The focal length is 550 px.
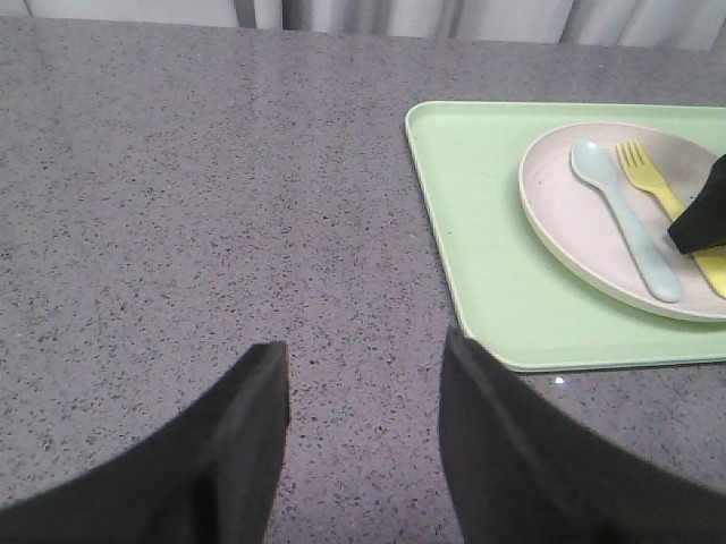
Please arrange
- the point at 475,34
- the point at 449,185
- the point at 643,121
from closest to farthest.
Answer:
1. the point at 449,185
2. the point at 643,121
3. the point at 475,34

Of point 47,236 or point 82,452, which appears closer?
point 82,452

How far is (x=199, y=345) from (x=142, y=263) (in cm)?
7.4

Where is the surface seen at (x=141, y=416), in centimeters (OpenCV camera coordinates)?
(-11.4, 8.7, 28.8)

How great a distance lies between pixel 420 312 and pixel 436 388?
52mm

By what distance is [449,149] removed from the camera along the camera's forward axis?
1.521ft

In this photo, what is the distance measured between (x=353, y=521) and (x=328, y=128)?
0.308 metres

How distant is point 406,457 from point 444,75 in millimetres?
383

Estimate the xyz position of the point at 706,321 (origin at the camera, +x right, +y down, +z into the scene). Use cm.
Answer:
(20.7, 4.5, 33.9)

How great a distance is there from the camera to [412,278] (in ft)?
1.207

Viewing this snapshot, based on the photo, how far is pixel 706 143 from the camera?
0.508 meters

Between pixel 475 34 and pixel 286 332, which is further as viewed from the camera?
pixel 475 34

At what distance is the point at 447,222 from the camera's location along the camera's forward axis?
0.404m

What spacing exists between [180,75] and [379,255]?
264mm

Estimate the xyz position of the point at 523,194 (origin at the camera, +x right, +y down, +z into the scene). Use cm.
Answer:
(11.2, -3.7, 39.1)

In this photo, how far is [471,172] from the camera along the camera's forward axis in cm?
44.6

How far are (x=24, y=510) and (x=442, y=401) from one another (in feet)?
0.259

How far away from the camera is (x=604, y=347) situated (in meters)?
0.343

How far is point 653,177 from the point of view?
0.447 m

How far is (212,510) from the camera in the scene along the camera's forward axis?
73 millimetres

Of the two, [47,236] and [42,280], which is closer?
[42,280]

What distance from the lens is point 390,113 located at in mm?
493

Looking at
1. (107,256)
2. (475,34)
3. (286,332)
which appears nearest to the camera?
(286,332)
